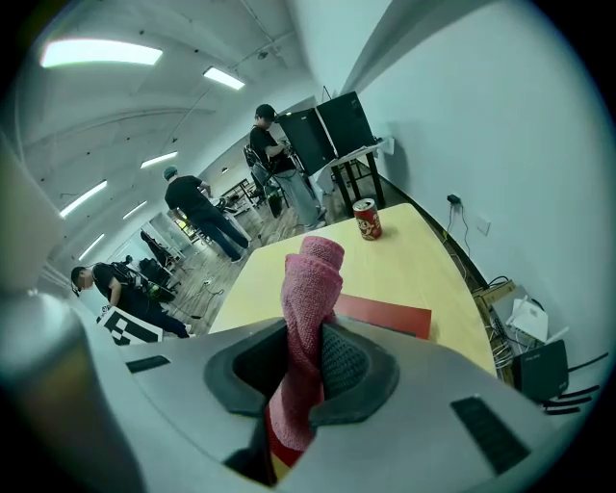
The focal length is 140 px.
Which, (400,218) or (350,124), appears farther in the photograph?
(350,124)

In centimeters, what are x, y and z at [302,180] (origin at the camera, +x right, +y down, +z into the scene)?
(-4.4, -67.7, 154.6)

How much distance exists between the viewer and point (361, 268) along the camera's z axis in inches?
11.47

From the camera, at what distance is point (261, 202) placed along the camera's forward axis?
15.442 ft

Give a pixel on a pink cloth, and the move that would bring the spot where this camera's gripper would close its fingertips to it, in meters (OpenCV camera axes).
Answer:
(311, 280), offset (0.010, -0.027, -0.012)

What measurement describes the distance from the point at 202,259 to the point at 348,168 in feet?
13.051

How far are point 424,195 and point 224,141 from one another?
5320mm

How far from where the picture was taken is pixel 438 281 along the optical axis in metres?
0.187

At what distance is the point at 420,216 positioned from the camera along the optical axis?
12.19 inches

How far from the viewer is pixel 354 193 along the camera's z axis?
200.5 centimetres

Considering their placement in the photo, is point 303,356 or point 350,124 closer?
point 303,356

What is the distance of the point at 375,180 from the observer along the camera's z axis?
1.553 meters

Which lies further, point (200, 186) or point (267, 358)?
point (200, 186)

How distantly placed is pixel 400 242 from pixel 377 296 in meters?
0.139

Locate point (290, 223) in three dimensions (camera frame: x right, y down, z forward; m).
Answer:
(-0.290, -0.306, 2.527)

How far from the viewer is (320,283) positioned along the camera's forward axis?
9.5 centimetres

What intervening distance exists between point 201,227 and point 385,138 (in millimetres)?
2666

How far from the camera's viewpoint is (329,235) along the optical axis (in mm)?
432
